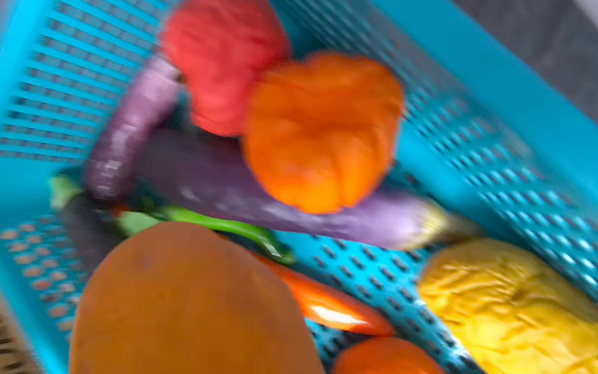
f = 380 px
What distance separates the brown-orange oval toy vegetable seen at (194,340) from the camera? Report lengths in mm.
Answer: The depth of the brown-orange oval toy vegetable seen at (194,340) is 70 mm.
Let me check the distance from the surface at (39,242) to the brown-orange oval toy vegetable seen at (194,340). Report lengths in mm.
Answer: The 3D distance between the surface at (39,242) and the brown-orange oval toy vegetable seen at (194,340) comes to 233 mm.
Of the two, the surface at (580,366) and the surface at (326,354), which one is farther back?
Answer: Comparing the surface at (580,366) with the surface at (326,354), the object at greater depth is the surface at (326,354).
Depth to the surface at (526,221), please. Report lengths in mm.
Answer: From the viewpoint of this photo, the surface at (526,221) is 198 mm away.
